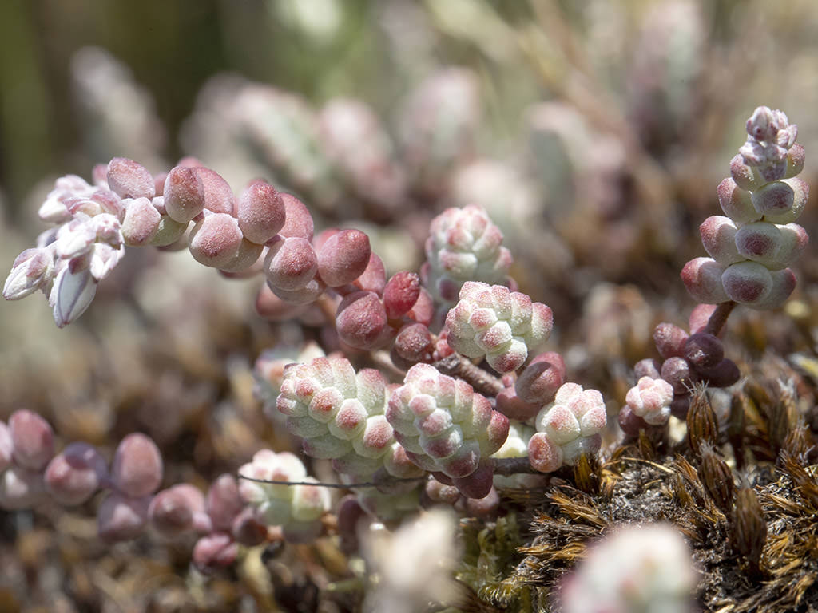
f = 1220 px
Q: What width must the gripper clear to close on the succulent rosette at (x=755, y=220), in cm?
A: ~0.7 centimetres
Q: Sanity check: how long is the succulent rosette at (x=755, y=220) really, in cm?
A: ~1.3 centimetres
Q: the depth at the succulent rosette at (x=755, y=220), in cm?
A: ~8.2 centimetres
